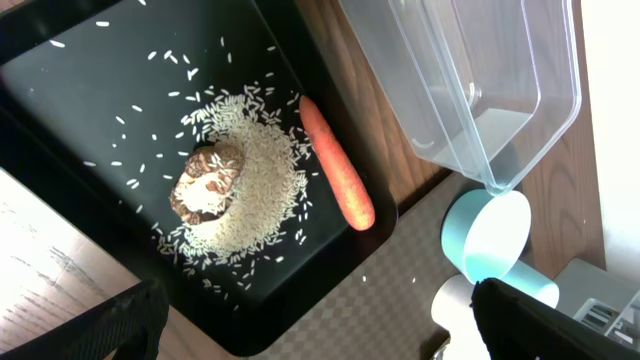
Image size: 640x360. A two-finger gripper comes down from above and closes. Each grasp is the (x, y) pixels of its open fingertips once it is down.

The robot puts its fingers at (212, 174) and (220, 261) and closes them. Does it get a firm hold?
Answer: No

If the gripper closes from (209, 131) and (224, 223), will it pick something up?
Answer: Yes

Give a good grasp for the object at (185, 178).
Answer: [[201, 129], [230, 221]]

